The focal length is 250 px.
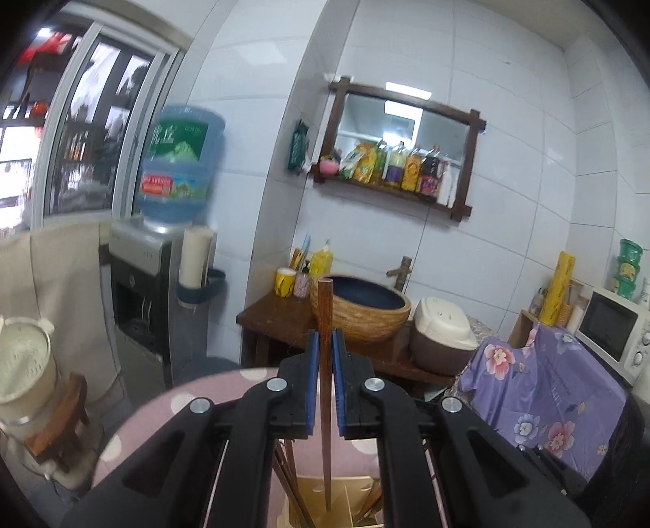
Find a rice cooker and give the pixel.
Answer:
(443, 333)

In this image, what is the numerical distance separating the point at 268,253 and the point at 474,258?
0.947m

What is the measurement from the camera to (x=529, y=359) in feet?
2.405

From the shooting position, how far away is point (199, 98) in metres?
0.754

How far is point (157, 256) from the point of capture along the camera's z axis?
58.3cm

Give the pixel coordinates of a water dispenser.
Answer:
[163, 260]

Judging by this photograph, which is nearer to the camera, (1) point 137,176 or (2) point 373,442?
(2) point 373,442

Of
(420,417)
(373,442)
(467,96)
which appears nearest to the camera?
(420,417)

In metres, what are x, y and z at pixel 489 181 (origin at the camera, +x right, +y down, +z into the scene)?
(0.789, -0.443, 0.950)

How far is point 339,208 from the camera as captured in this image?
1141mm

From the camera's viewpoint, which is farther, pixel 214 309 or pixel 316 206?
pixel 316 206

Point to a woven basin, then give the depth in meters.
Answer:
(361, 313), 0.765 meters

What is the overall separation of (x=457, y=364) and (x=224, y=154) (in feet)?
3.539

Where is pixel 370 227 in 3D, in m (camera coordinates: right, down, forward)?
(0.206, -0.213, 1.128)

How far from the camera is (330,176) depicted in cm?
103.5

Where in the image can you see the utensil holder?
(337,499)

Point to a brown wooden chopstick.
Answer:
(325, 405)

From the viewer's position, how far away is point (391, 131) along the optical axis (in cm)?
100.7

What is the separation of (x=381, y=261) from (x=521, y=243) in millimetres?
759

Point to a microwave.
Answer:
(613,328)

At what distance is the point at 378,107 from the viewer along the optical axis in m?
0.990

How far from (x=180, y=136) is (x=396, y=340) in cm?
102.2

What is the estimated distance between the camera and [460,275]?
3.550ft
